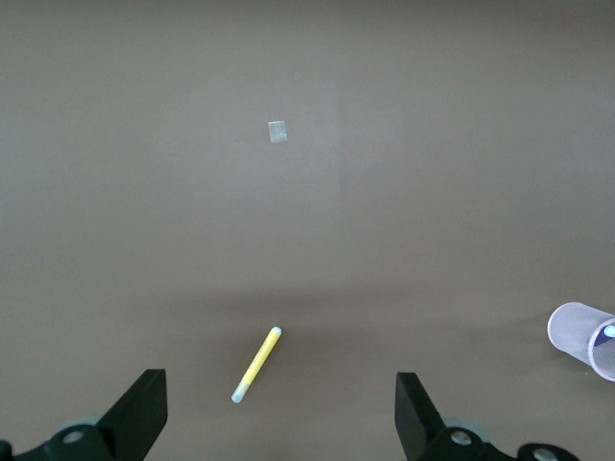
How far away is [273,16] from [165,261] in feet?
1.281

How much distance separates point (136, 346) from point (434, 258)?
1.548 feet

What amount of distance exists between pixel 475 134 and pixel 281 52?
1.017ft

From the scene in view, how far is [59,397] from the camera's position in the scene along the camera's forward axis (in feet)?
1.922

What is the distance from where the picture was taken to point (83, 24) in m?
0.546

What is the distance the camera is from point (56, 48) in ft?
1.795

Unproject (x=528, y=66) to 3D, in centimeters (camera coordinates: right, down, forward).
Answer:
(32.8, -24.4, 57.5)

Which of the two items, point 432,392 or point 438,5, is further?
point 432,392

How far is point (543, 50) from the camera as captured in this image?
1.883 ft

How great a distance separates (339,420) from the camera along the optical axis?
23.82 inches

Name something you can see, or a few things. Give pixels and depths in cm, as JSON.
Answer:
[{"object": "pink holder", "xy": [586, 340], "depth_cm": 52.4}, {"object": "yellow pen", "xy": [256, 365], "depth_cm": 58.3}]

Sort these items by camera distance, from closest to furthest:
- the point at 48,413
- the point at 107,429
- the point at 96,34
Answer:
the point at 107,429
the point at 96,34
the point at 48,413

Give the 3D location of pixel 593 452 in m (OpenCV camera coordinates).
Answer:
(0.464, 0.361, 0.625)

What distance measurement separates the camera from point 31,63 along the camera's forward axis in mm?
547

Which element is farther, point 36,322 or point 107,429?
point 36,322

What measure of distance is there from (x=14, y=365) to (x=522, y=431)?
0.799m

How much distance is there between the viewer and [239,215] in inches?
22.67

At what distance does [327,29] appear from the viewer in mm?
560
